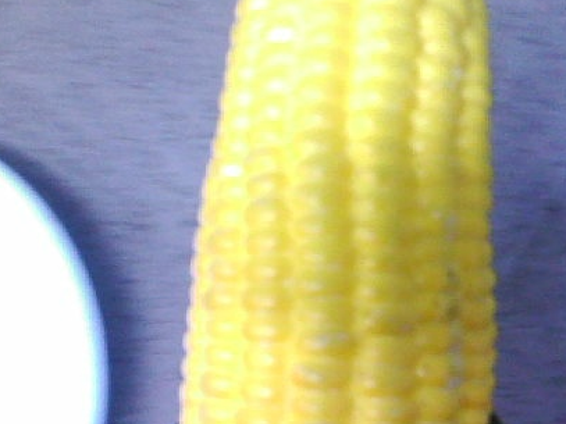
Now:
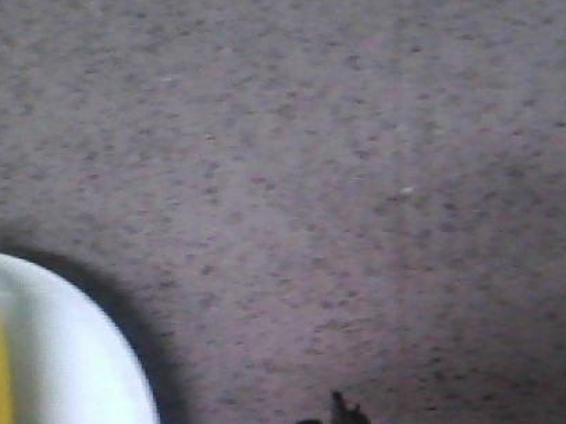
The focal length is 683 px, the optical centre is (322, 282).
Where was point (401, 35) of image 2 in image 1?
hidden
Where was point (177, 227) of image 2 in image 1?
[148, 164]
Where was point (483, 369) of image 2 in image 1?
hidden
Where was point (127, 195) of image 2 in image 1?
[103, 113]
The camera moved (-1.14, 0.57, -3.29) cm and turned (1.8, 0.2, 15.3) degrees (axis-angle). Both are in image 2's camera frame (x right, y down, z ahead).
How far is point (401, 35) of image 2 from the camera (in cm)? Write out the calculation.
Match in image 1: hidden, so can't triangulate
Depth by eye ~ 27.5 cm
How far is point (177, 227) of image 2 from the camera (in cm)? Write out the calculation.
Match in image 1: (148, 164)
Lens distortion: small
With the camera's turn undone = (148, 164) rotated by (-1.8, -0.2, -15.3) degrees = (124, 236)
Shift in x = 124 - 177 = -53 px
Pixels from centre = 124 - 322 = -198 px
Depth = (focal length * move right - pixels from centre * move ahead) / shift = (683 * (-1.14) - (-198) * (-3.29)) / (-53) = (-778.62 - 651.42) / (-53) = -1430.04 / (-53) = 27.0 cm
